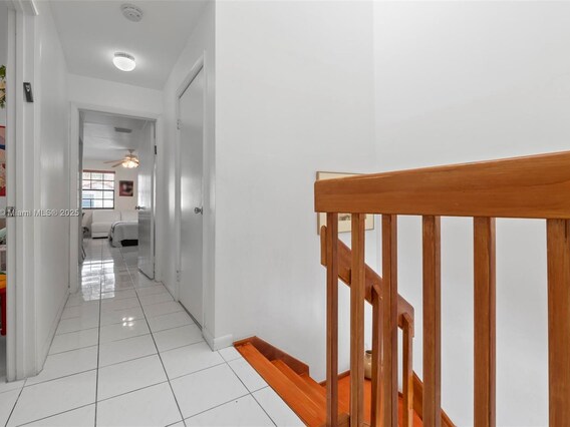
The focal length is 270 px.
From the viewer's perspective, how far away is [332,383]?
961 mm

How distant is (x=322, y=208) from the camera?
3.07 ft

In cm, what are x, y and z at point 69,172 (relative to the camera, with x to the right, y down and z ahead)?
(-232, -44, 282)

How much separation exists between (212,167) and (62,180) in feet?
5.58

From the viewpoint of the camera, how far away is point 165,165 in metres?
3.18

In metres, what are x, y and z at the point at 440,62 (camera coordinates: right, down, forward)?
(1.32, -1.29, 2.41)

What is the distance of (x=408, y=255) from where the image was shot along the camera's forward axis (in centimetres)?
267

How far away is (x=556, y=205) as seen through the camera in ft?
1.56

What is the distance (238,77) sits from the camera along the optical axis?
1899mm

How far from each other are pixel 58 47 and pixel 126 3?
0.80m

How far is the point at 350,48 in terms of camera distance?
8.66ft

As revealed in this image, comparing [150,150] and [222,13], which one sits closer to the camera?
[222,13]

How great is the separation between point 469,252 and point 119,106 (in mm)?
3788

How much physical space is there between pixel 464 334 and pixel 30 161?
312cm

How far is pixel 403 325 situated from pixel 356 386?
1.34 ft

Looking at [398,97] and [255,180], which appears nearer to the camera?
[255,180]

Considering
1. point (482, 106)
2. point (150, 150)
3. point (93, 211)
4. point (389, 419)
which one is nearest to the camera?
point (389, 419)

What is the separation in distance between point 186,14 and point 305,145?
1388mm

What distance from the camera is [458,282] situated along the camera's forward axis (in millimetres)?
2251

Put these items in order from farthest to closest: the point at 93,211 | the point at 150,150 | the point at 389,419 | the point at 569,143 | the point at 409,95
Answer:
the point at 93,211
the point at 150,150
the point at 409,95
the point at 569,143
the point at 389,419

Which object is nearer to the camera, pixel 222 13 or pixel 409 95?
pixel 222 13

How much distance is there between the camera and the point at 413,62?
2.59 m

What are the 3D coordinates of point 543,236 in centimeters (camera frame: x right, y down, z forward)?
(169, 15, 188)
